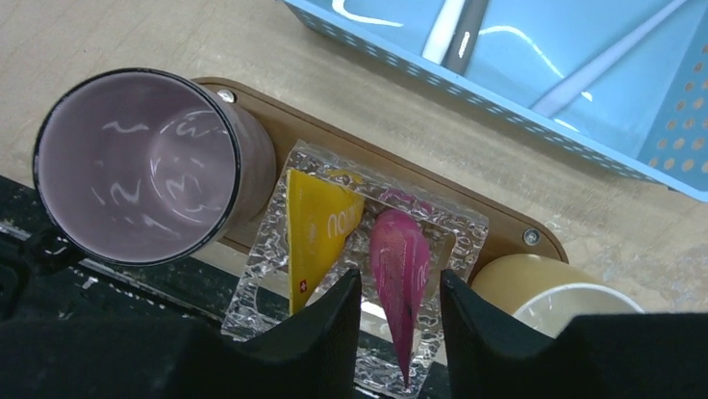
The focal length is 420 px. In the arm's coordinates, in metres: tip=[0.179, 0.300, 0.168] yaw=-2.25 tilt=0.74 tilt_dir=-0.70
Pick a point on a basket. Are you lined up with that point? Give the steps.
Basket: pixel (650, 124)
Going straight down, the gripper lands at: (400, 275)
Error right in the picture ~ 0.190 m
Error up in the picture ~ 0.072 m
Picture right, in the arm's axes = (cos(yaw), sin(yaw)) = (cos(-2.25), sin(-2.25)) = (-0.628, -0.778)
Picture up, in the arm's axes = (-sin(yaw), cos(yaw)) = (0.778, -0.628)
Move = error right * picture right + error up * picture up = 0.190 * (-0.628, -0.778) + 0.072 * (0.778, -0.628) = (-0.063, -0.193) m
New position = tip + move = (0.179, 0.300) + (-0.063, -0.193) = (0.116, 0.107) m
Length of the move = sqrt((-0.063)**2 + (-0.193)**2) = 0.203 m
Lined up (within 0.02 m)? 0.203 >= 0.02, so no
